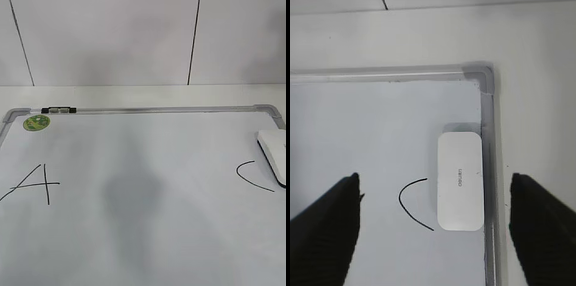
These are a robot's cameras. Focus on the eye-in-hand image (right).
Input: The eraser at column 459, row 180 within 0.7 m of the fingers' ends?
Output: Yes
